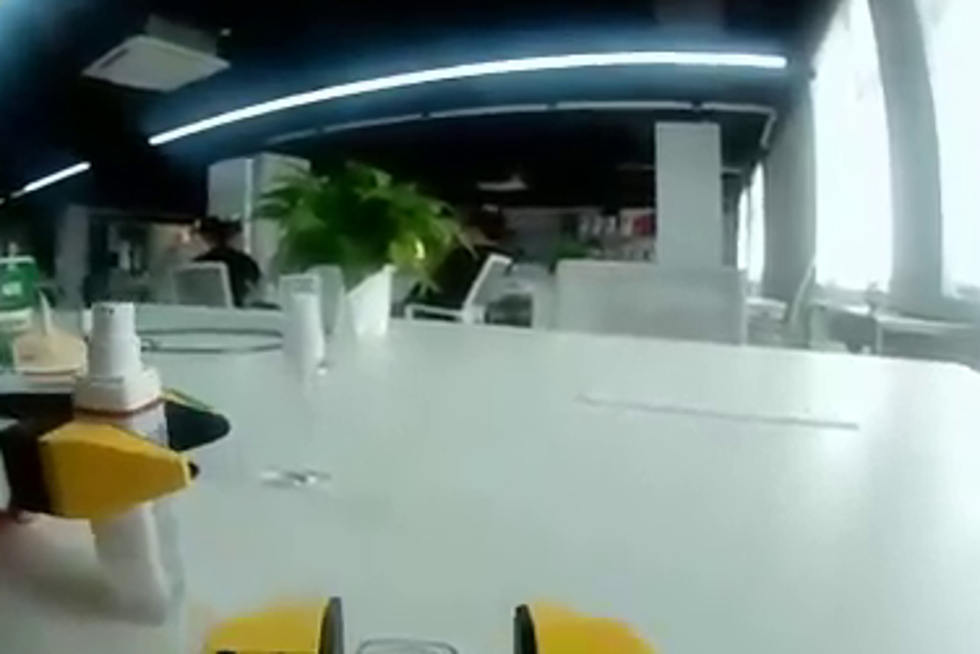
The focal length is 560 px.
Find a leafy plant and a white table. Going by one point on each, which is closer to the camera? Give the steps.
Leafy plant: at (360, 222), depth: about 89.4 cm
White table: at (843, 535), depth: about 22.7 cm
Depths: 22.7 < 89.4
Closer to the camera: white table
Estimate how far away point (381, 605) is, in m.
0.195
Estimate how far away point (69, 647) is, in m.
0.137
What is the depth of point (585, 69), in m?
3.729
